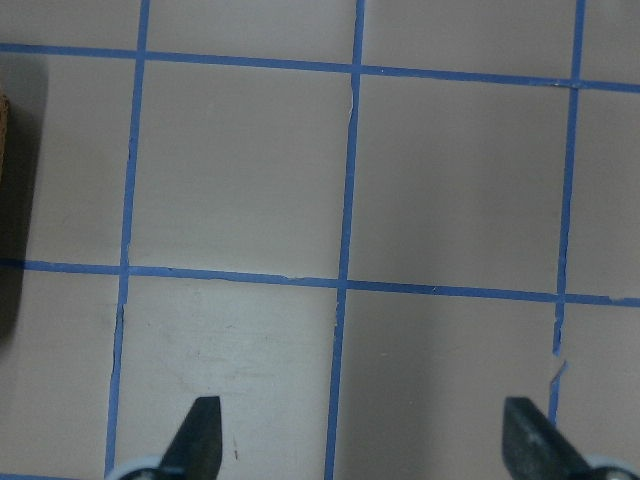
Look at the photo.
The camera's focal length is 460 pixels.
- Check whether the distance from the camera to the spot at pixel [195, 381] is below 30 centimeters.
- No.
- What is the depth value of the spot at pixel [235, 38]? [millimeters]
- 517 millimeters.
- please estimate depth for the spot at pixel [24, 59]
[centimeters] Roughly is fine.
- 51 centimeters.
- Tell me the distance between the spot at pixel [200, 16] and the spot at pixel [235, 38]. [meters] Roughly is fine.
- 0.05 meters.
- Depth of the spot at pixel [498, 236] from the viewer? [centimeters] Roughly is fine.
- 51 centimeters.
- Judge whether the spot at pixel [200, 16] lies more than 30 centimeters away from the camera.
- Yes.
